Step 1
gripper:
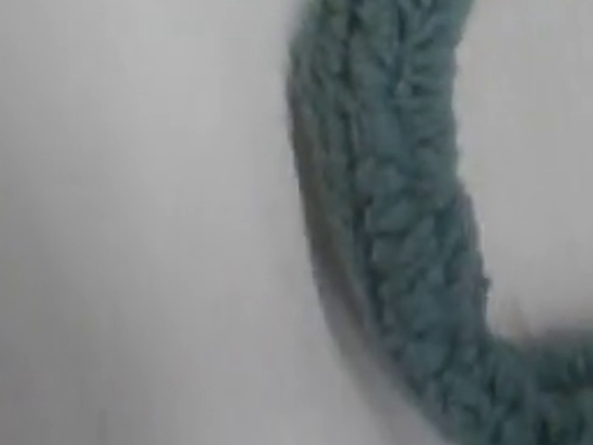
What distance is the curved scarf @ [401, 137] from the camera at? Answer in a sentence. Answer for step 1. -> The curved scarf @ [401, 137] sits about 0.169 m away.
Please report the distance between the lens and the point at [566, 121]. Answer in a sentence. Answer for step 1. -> Its depth is about 0.200 m.
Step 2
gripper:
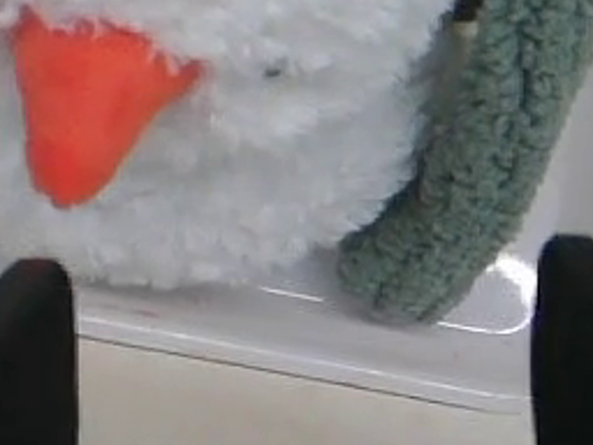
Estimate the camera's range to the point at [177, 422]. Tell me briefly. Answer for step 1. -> Roughly 0.187 m.
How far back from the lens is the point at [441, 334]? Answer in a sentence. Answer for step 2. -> The depth is 0.324 m.
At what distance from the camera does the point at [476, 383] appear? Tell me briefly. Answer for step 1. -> Around 0.174 m.
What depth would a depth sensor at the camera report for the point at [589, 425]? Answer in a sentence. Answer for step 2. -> That's 0.100 m.
